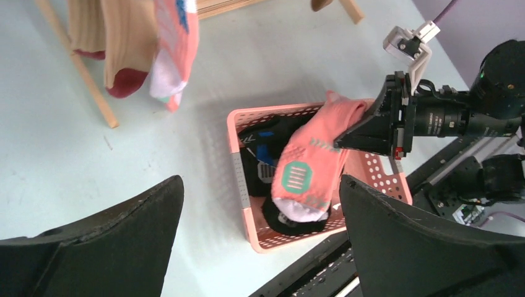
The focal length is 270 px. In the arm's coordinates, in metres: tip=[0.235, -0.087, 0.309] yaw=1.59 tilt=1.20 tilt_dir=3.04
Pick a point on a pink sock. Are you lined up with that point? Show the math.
Pink sock: pixel (311, 164)
Spot straight below the gripper: (206, 213)
Offset right in the picture ≈ 0.143 m
Offset up in the picture ≈ 0.071 m
Picture right, in the arm's axes = (cos(yaw), sin(yaw)) = (cos(1.59), sin(1.59)) = (-0.019, 1.000)
Picture up, in the arm's axes = (-sin(yaw), cos(yaw)) = (-1.000, -0.019)
Move = offset right * picture right + offset up * picture up = 0.143 * (-0.019, 1.000) + 0.071 * (-1.000, -0.019) = (-0.074, 0.142) m
New position = tip + move = (0.235, -0.087) + (-0.074, 0.142) = (0.161, 0.055) m
Distance to move = sqrt((-0.074)^2 + 0.142^2) = 0.160 m
Lined up (within 0.02 m)? 0.160 >= 0.02, so no
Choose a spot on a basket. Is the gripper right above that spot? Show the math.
Basket: pixel (363, 166)
Spot straight below the gripper: (206, 213)
Offset right in the picture ≈ 0.306 m
Offset up in the picture ≈ 0.098 m
Picture right, in the arm's axes = (cos(yaw), sin(yaw)) = (cos(1.59), sin(1.59)) = (-0.019, 1.000)
Picture up, in the arm's axes = (-sin(yaw), cos(yaw)) = (-1.000, -0.019)
Move = offset right * picture right + offset up * picture up = 0.306 * (-0.019, 1.000) + 0.098 * (-1.000, -0.019) = (-0.104, 0.304) m
New position = tip + move = (0.235, -0.087) + (-0.104, 0.304) = (0.131, 0.217) m
Distance to move = sqrt((-0.104)^2 + 0.304^2) = 0.321 m
Lined up (within 0.02 m)? 0.321 >= 0.02, so no
